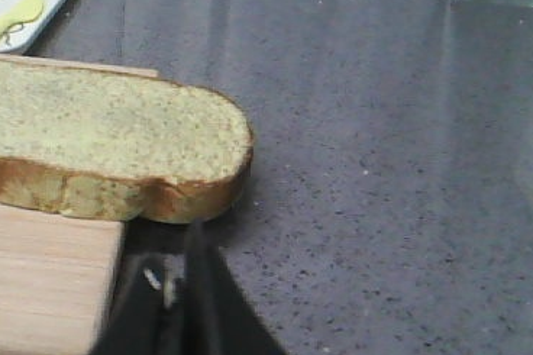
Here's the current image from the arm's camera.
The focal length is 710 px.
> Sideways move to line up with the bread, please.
Left by 0.035 m.
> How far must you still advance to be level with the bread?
~0.171 m.
